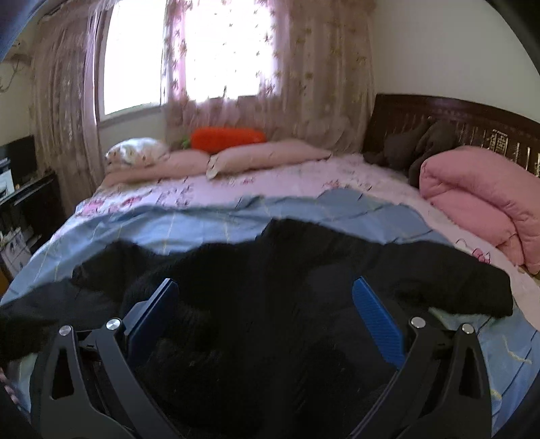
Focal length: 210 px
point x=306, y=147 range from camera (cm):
119.6
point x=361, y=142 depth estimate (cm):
148.6
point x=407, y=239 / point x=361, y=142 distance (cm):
131.6
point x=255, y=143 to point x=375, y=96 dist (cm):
113.4
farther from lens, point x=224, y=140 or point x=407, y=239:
point x=224, y=140
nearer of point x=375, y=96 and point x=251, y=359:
point x=251, y=359
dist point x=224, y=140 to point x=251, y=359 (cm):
120.6
